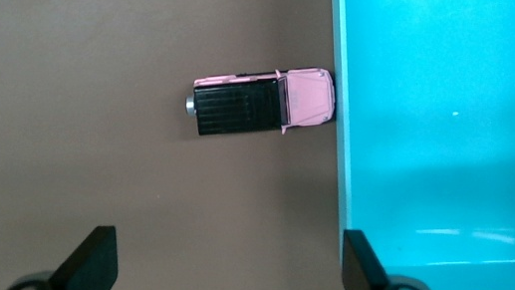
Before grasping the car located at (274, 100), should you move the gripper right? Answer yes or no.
yes
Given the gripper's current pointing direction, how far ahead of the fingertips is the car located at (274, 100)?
17.5 centimetres
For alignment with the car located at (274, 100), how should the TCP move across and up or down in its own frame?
2.6 centimetres to the right and 3.6 centimetres up
